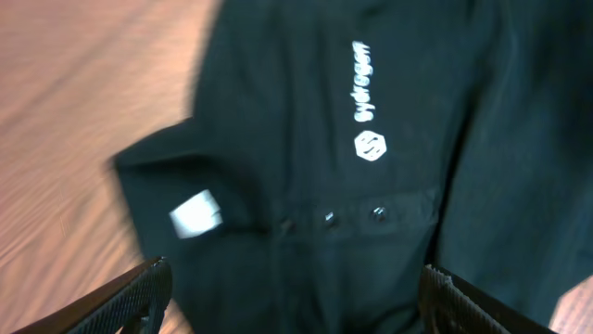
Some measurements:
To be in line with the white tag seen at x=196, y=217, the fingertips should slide 3.1 inches to the left.
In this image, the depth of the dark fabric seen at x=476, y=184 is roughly 9.8 inches.
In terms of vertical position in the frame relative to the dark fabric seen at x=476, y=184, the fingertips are further down.
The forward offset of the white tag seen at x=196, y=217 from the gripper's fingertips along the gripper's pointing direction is 4.8 inches.
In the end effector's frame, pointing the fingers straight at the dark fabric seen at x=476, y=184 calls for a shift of 5.9 inches to the right and 2.0 inches down.
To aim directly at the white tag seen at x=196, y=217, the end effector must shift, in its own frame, down.
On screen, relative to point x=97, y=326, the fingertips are higher.
